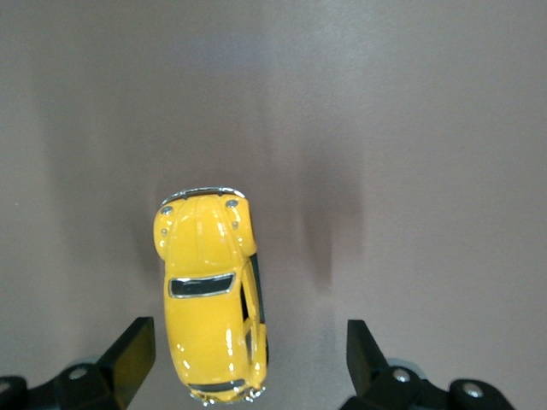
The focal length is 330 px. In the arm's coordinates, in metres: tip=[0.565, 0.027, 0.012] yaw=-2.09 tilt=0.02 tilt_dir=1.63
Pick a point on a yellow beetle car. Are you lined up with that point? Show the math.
Yellow beetle car: at (203, 239)
Going straight down, the gripper lands at: (253, 326)
Error right in the picture ≈ -0.020 m
Error up in the picture ≈ 0.049 m
Picture right, in the arm's axes = (cos(yaw), sin(yaw)) = (cos(-2.09), sin(-2.09)) = (-0.496, -0.868)
Picture up, in the arm's axes = (-sin(yaw), cos(yaw)) = (0.868, -0.496)
Move = error right × picture right + error up × picture up = -0.020 × (-0.496, -0.868) + 0.049 × (0.868, -0.496) = (0.052, -0.007) m
Target = tip + move = (0.565, 0.027) + (0.052, -0.007) = (0.617, 0.020) m
Length of the move = √(0.052² + (-0.007)²) = 0.052 m
Lined up (within 0.02 m)? 0.052 ≥ 0.02, so no
